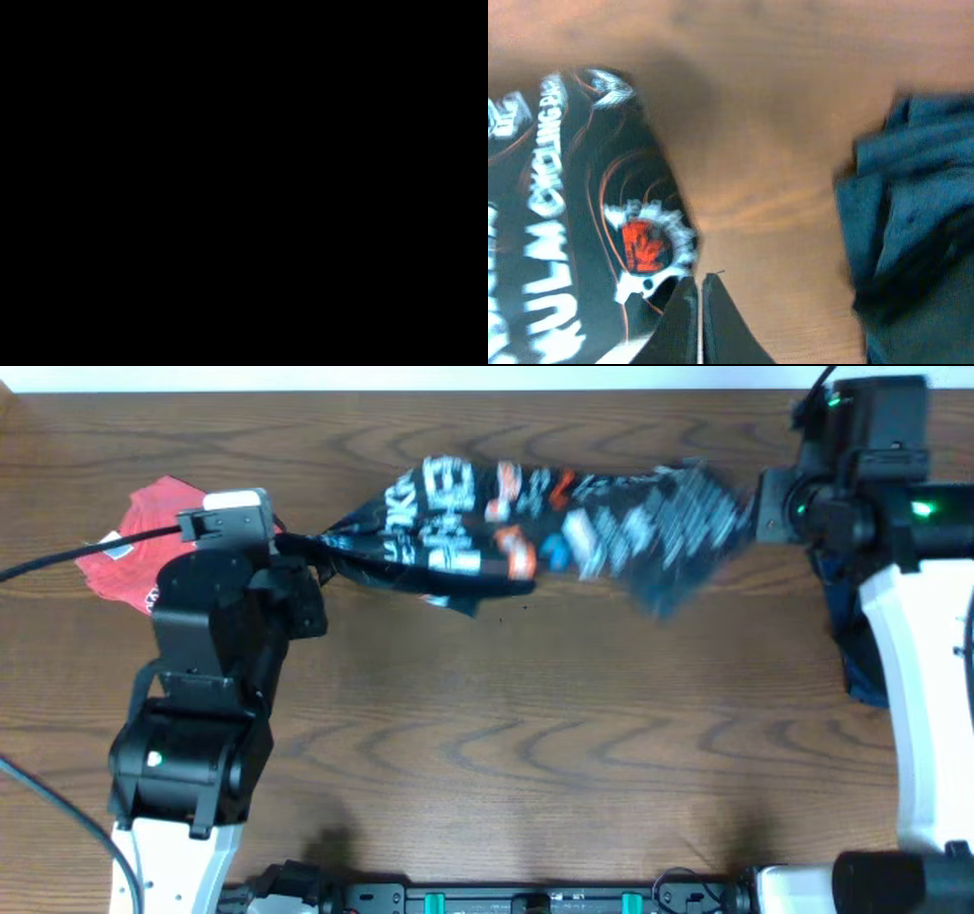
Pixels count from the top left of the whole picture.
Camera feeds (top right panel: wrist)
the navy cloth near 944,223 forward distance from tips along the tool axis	8 in
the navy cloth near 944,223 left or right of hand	right
